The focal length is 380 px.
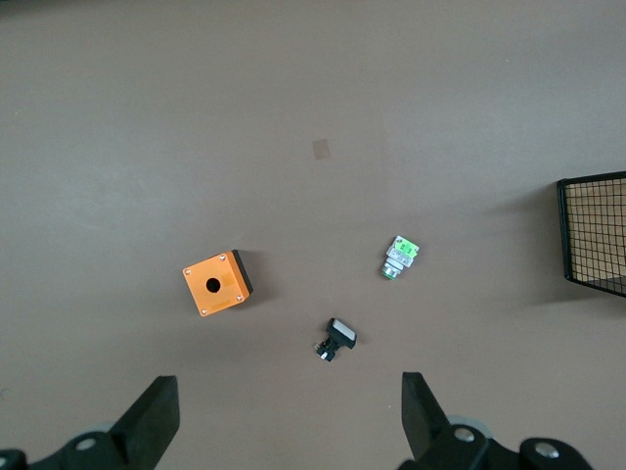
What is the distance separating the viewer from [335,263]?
0.606 meters

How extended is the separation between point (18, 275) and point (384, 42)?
2.328 feet

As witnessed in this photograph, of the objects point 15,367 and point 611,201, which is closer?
point 611,201

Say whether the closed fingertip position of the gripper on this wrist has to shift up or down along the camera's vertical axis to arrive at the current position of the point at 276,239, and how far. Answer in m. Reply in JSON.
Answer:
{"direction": "up", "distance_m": 0.062}

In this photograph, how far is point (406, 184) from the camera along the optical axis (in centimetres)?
59.1

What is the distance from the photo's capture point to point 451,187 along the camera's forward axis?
0.588 meters

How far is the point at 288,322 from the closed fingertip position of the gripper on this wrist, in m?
0.461

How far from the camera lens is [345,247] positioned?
60.3cm

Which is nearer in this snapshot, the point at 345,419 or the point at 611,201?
the point at 611,201

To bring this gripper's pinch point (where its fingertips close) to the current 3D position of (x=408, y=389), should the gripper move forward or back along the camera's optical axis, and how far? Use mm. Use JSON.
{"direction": "back", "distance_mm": 26}

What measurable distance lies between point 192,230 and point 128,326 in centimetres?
19.8

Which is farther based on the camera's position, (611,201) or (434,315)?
(434,315)

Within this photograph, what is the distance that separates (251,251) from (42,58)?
45.5 centimetres

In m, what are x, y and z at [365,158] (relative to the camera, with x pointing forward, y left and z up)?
(0.590, -0.077, 0.126)

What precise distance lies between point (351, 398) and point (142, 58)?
2.105 feet

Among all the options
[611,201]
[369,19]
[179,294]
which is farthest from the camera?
[179,294]

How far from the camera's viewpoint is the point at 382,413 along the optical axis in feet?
2.045

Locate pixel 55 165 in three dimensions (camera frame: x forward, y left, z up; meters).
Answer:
(0.616, 0.428, 0.120)

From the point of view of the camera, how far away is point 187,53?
59.0cm

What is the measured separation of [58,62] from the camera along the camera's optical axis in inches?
23.67

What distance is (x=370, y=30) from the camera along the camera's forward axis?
22.57 inches

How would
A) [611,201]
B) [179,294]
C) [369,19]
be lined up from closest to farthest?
[611,201] → [369,19] → [179,294]

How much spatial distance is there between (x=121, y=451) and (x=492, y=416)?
0.653m

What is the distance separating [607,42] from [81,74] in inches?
31.84

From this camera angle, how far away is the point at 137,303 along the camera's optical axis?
2.061 ft

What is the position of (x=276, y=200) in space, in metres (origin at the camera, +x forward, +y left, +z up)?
(0.602, 0.063, 0.062)

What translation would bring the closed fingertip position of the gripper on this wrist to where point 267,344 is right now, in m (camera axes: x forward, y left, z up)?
(0.459, 0.069, -0.110)
